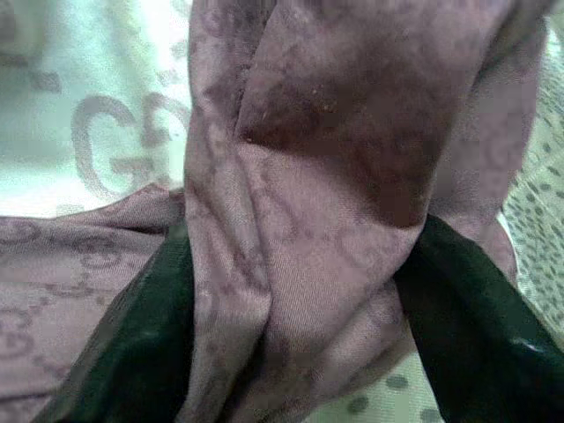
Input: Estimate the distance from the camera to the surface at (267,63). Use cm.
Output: approximately 7.6 centimetres
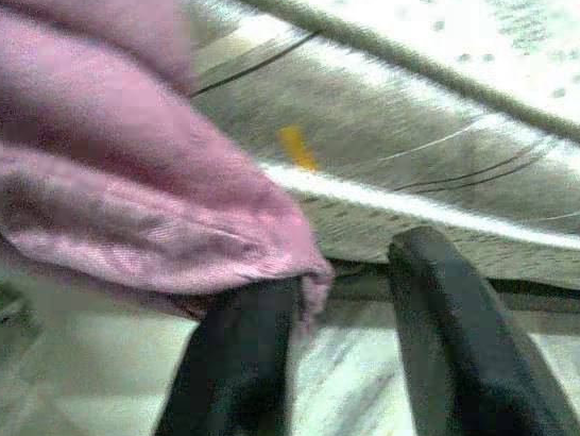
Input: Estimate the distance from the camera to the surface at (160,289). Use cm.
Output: approximately 7.2 centimetres
